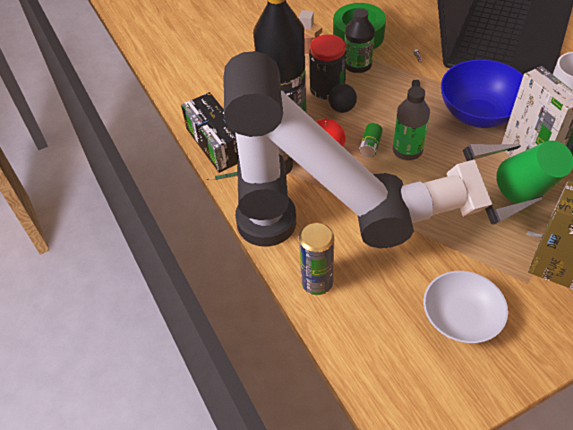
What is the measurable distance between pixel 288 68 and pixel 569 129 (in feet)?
1.576

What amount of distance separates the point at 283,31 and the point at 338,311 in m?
0.466

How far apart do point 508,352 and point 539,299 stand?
11.1cm

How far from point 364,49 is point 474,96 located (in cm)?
24.1

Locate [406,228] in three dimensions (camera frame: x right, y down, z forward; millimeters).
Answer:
(182, 21, 976)

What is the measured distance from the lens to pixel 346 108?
126.6 centimetres

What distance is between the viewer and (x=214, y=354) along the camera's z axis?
0.837m

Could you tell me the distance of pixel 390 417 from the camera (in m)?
0.917

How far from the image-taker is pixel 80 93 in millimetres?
1161

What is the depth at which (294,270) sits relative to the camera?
107.4 centimetres

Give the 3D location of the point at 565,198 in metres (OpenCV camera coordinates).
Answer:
(0.401, -0.024, 0.934)

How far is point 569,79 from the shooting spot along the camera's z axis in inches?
47.24

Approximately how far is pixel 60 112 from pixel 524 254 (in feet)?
7.173

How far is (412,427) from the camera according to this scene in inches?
35.71

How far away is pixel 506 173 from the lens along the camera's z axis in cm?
109.3

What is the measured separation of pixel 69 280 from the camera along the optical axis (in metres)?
2.188

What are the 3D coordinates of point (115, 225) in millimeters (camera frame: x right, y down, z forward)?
(-628, 38, 2326)

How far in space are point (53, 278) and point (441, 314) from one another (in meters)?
1.589
